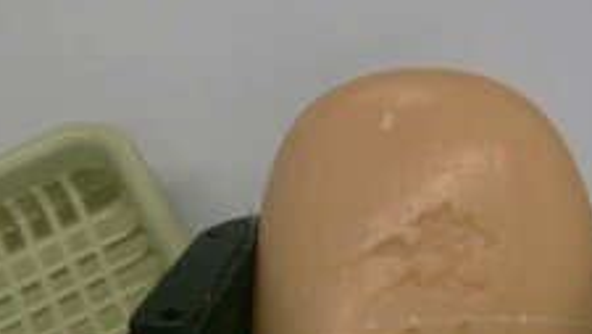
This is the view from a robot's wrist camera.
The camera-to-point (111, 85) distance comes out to 0.24m.
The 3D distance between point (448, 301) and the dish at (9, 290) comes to 0.15m.
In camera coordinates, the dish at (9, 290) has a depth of 0.18m.
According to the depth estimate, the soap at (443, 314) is 0.07m from the camera.
